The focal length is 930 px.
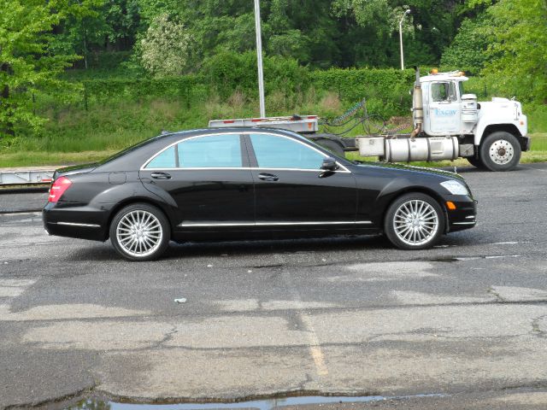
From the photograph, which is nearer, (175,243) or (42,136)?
(175,243)

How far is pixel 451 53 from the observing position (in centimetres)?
6881

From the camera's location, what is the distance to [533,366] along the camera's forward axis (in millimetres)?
6242

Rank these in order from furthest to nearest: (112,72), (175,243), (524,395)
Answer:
(112,72)
(175,243)
(524,395)

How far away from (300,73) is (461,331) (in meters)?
36.5

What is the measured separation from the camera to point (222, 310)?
8.12 m

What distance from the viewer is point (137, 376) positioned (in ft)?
20.6

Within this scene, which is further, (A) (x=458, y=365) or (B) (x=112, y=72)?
(B) (x=112, y=72)

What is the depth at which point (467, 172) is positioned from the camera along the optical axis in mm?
22266

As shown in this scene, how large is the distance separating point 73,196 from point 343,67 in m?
60.1

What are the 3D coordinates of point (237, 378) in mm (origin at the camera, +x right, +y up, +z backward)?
(-240, -1149, -6113)

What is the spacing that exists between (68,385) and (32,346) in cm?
114

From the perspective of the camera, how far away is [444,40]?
240 ft

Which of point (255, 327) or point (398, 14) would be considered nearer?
point (255, 327)

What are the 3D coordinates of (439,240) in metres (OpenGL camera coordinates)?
(2.08, -0.44, -11.59)

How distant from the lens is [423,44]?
7225 centimetres

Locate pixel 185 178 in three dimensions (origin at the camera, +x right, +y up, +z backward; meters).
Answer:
(-1.01, 0.30, -10.68)

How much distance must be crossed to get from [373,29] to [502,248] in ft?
190

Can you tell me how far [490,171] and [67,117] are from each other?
73.8 feet

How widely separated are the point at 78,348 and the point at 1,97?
24805 millimetres

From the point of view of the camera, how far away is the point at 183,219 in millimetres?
10656

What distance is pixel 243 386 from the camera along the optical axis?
5.96 m

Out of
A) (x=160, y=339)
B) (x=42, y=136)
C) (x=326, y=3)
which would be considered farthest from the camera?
(x=326, y=3)
